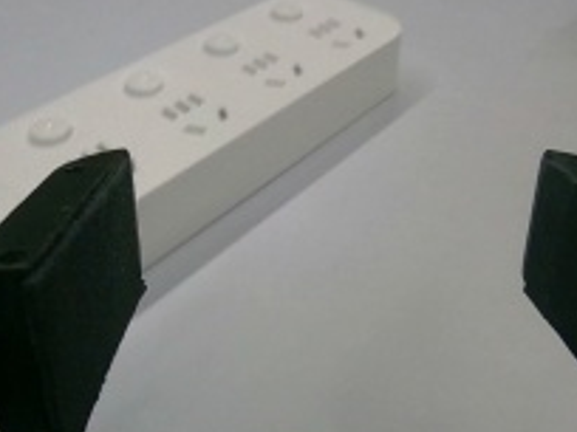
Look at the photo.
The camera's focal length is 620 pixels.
- From where the camera stands, is the spot at (219, 221) or the spot at (26, 306) closer?
- The spot at (26, 306), I think.
- Please compute the straight-line distance between the power strip at pixel (188, 122) and the spot at (219, 221). Measure in centimeters.
- Best guess: 3.8 cm.
- What is the depth value of the power strip at pixel (188, 122) (centimeters)?
- Estimated at 22.2 cm.
- Q: distance between the spot at (63, 345) and the spot at (309, 283) (centimeters)?
- roughly 13.2 cm
- Can you estimate how far the spot at (26, 306) is from the spot at (168, 382) (centimeters)?
- Close to 11.3 cm.
- What's the camera's distance to the spot at (168, 382) (centimeters)?
- Looks like 17.9 cm.
- Is the spot at (63, 345) less than 20 cm out from the lens?
- Yes
